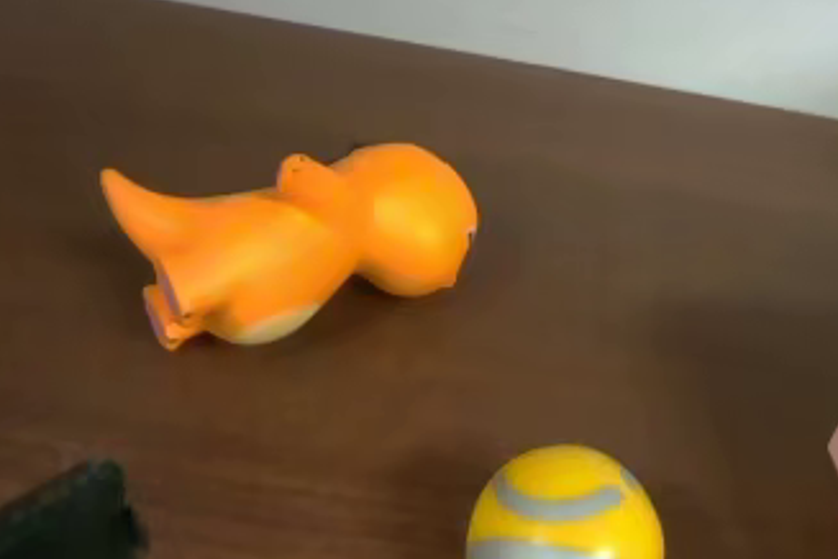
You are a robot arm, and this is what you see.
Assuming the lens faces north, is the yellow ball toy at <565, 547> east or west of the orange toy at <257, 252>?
east
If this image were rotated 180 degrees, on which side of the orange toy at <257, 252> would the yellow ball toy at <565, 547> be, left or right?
left
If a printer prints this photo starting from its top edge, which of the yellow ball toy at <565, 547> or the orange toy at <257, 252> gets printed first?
the orange toy
